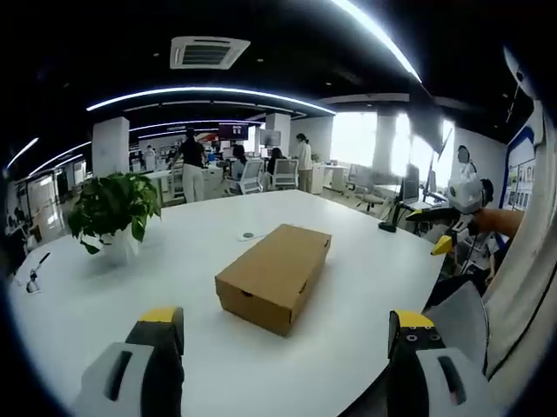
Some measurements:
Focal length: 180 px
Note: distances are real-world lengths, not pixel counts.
distance from point (298, 332) to point (365, 109) is roughly 5.43 m
Of the pair point (306, 185) and point (252, 183), the one farther out is point (306, 185).
The camera is separated from point (330, 78) by 2.89 m.
